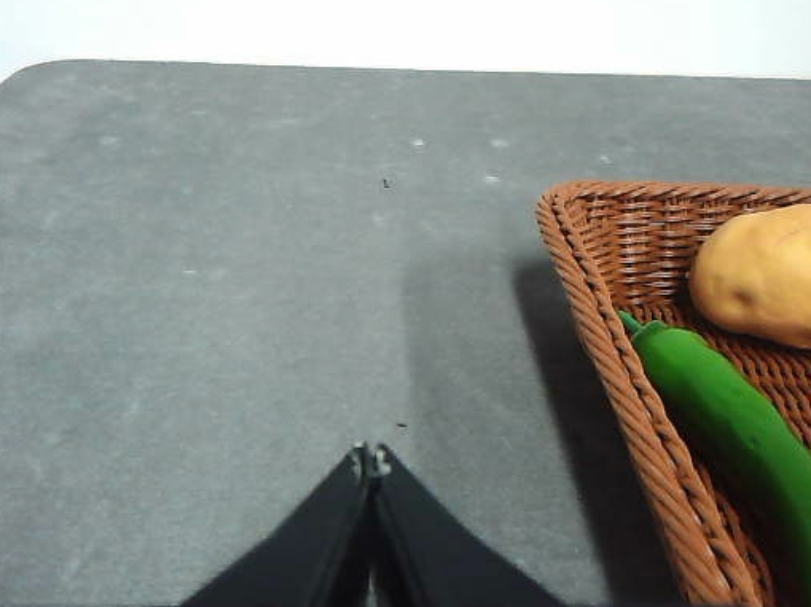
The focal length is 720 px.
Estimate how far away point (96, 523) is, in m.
0.258
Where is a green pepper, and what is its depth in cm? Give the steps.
Position in the image: (725, 418)
Edges: (735, 492), (804, 446)
Apparent span = sqrt((804 - 735)**2 + (492 - 446)**2) = 83 px
Real span ~ 2.7 cm
Depth = focal length * real span / apparent span = 720 * 2.7 / 83 = 23.4 cm
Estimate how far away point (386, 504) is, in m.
0.105
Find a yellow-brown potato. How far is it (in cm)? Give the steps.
Position in the image: (778, 274)
Edges: (778, 209), (778, 341)
Apparent span = 341 - 209 = 132 px
Real span ~ 5.9 cm
Depth = focal length * real span / apparent span = 720 * 5.9 / 132 = 32.2 cm
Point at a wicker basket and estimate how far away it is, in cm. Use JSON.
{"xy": [622, 238], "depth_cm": 36.6}
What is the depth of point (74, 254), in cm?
40.7
